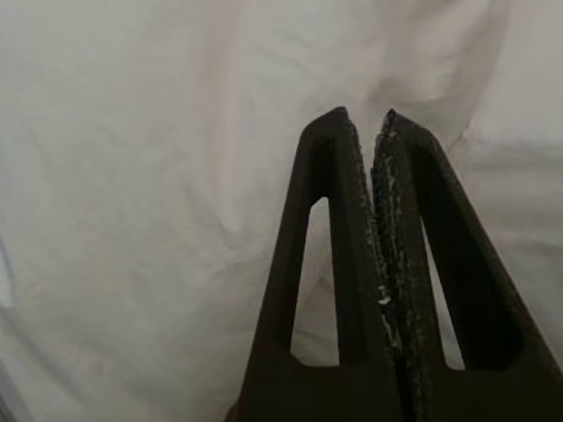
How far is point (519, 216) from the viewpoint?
0.398m

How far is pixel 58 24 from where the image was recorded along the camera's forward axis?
0.342 meters

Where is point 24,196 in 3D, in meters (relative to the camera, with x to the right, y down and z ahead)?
(-0.109, -0.007, 0.332)

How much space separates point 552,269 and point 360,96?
16.2 centimetres

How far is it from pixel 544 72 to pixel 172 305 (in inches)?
8.57

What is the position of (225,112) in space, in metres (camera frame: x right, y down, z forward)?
(-0.024, -0.045, 0.342)

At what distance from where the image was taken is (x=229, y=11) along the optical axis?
34.8cm

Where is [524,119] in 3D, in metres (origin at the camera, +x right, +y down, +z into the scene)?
(0.123, -0.046, 0.378)

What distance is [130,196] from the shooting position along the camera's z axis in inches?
13.14

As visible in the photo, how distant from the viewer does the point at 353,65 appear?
0.335 m

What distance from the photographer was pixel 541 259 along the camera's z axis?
1.350ft

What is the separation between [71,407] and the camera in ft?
1.145

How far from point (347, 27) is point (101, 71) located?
110 millimetres

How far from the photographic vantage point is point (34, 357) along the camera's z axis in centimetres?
34.0

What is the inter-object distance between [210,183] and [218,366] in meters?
0.089

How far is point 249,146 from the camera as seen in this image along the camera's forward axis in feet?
1.111

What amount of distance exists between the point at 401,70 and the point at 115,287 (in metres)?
0.159

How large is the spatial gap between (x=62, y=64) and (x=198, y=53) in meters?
0.060
